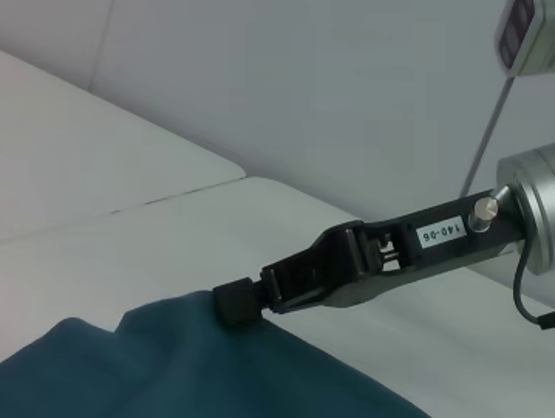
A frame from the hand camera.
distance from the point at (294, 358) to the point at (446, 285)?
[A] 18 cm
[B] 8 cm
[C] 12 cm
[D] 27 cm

D

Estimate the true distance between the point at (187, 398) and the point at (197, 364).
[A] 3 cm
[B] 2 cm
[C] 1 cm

A

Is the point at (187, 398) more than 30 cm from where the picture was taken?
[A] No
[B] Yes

B

